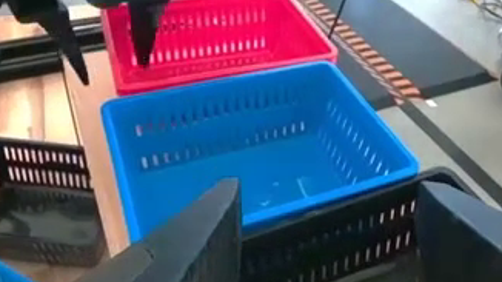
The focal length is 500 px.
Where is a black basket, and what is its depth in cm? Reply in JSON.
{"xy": [16, 199], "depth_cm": 49.7}
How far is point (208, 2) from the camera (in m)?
0.411
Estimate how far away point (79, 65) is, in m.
0.344
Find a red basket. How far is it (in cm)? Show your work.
Location: (234, 33)
Edges: (110, 52), (310, 21)
Span in the image = sqrt((310 - 110)**2 + (52 - 21)**2) = 202 px
True span ~ 15.9 cm
Depth = focal length * true span / span in the image = 500 * 15.9 / 202 = 39.4 cm
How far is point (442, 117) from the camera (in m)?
2.014
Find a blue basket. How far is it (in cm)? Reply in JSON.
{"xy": [279, 128], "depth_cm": 35.3}
